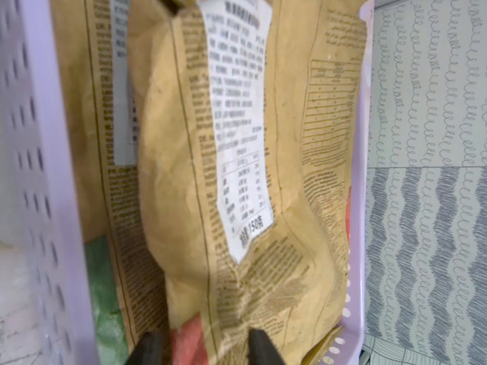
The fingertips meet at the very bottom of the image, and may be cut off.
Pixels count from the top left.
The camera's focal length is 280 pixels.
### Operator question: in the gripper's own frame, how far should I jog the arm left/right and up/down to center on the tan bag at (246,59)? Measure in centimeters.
Move the gripper 1.6 cm right and 8.2 cm up.

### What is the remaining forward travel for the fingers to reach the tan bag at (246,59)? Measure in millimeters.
It's 51 mm.

